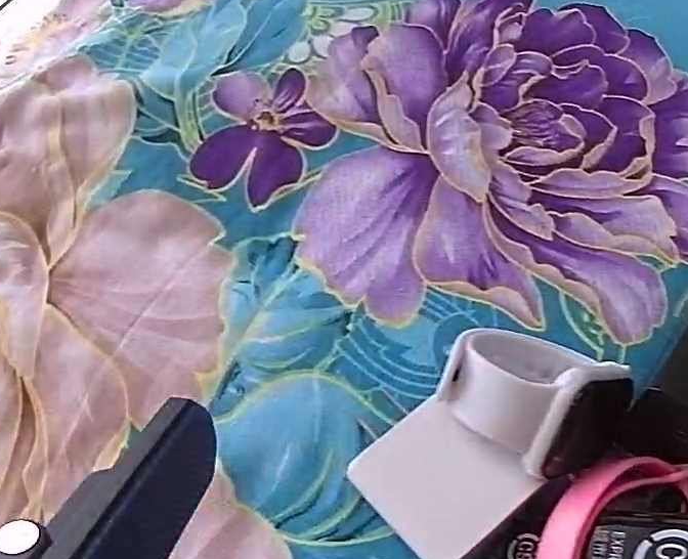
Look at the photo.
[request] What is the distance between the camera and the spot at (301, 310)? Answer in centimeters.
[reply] 22.9 centimeters
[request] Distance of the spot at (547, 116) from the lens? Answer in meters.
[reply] 0.266 meters
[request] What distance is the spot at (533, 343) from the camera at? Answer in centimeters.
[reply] 19.3 centimeters
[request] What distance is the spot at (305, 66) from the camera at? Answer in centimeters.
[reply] 29.3 centimeters
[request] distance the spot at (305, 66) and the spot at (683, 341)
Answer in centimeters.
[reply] 21.4 centimeters
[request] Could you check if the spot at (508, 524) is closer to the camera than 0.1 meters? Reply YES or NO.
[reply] NO
